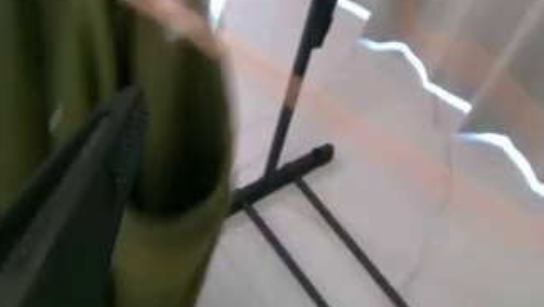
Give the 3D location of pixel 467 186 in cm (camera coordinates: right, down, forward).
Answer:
(50.9, 8.5, 139.3)

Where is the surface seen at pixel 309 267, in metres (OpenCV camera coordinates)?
(0.082, 0.242, 1.189)

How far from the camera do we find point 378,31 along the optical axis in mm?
1617

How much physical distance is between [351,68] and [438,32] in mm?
268

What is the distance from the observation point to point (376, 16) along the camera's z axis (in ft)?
5.225

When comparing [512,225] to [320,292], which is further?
[512,225]

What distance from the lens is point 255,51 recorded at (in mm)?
1536

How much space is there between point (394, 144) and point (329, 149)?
207mm

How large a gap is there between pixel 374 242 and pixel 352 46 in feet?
2.108

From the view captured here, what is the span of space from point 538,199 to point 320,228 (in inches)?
24.19

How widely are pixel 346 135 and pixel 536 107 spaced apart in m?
0.496

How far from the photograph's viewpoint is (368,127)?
145.2cm

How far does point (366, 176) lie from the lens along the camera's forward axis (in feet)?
4.452

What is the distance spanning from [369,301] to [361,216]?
0.668 feet

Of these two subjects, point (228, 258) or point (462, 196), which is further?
point (462, 196)

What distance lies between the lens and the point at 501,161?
1.463 m

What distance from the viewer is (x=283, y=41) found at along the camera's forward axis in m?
1.579

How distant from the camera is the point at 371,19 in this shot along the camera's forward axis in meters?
1.603

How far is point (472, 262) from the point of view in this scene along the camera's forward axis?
126.4cm

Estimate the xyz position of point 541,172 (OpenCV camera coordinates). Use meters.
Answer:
(0.724, 0.052, 1.419)
